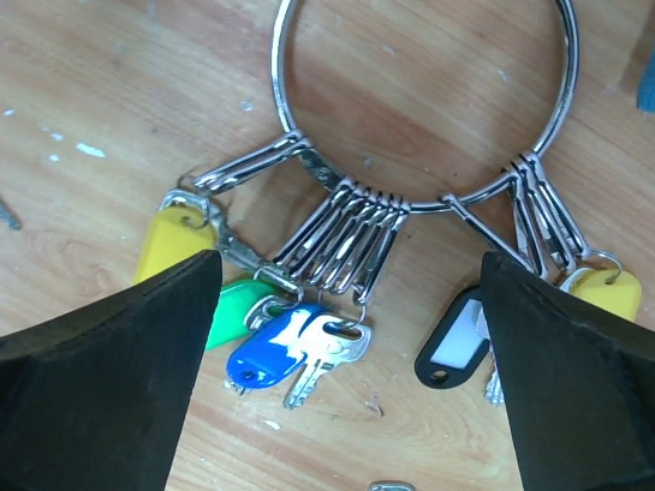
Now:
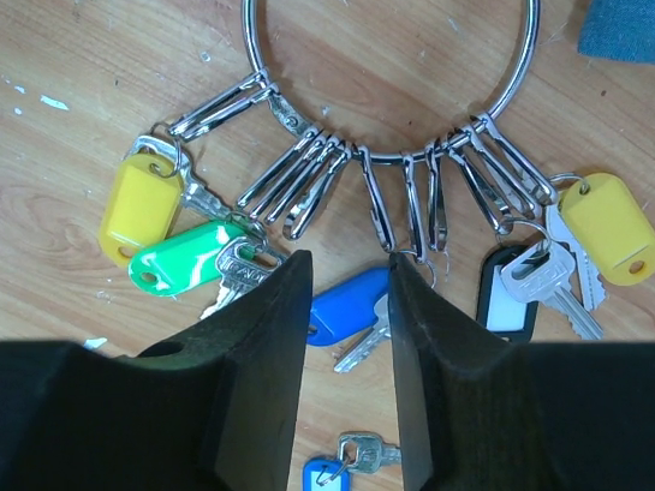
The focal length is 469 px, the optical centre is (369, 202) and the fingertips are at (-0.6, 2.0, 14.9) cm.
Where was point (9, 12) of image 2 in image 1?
[50, 61]
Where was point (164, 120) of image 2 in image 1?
[192, 172]
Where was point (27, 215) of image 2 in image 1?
[59, 260]
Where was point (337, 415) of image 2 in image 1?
[368, 465]
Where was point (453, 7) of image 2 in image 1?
[505, 59]
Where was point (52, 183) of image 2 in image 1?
[85, 229]
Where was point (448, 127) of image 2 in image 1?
[495, 177]
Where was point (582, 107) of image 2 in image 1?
[635, 159]
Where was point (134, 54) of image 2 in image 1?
[173, 103]
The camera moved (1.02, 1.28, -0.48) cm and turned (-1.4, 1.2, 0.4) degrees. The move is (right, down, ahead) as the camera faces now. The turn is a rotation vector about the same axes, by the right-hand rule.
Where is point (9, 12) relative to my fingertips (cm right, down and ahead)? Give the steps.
Same point in image 1: (50, 61)
Lens distortion: small
Corrected for the turn = (50, 61) rotated by (1.4, -1.2, -0.4) degrees = (32, 49)
Shift in y = 49 - 12 = 37 px
Pixels from centre = 49 - 202 = -153 px
Depth = (focal length · move down - pixels from centre · move ahead) / shift = (469 · 1.28 - (-153) · (-0.48)) / 37 = (600.32 - 73.44) / 37 = 526.88 / 37 = 14.2 cm
Right of the camera ≈ -11.1 cm
Down from the camera ≈ -5.8 cm
From the fingertips = (right, down, depth) - fingertips = (-11.1, -5.8, 14.2) - (-0.6, 2.0, 14.9) = (-10.5, -7.8, -0.7) cm
Is that point where the fingertips would close? no
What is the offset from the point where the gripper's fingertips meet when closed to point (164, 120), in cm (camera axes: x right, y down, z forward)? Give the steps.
Same point in image 1: (192, 172)
Lens distortion: small
Corrected for the turn = (192, 172) rotated by (1.4, -1.2, -0.4) degrees = (180, 161)
Shift in y = 161 - 120 = 41 px
Pixels from centre = 161 - 202 = -41 px
Depth = (focal length · move down - pixels from centre · move ahead) / shift = (469 · 1.28 - (-41) · (-0.48)) / 41 = (600.32 - 19.68) / 41 = 580.64 / 41 = 14.2 cm
Right of the camera = (x - centre x) · depth / focal length = (164 - 369) · 14.2 / 469 = -6.2 cm
Down from the camera = (y - centre y) · depth / focal length = (120 - 202) · 14.2 / 469 = -2.5 cm
From the fingertips = (right, down, depth) - fingertips = (-6.2, -2.5, 14.2) - (-0.6, 2.0, 14.9) = (-5.6, -4.5, -0.7) cm
Is that point where the fingertips would close? no
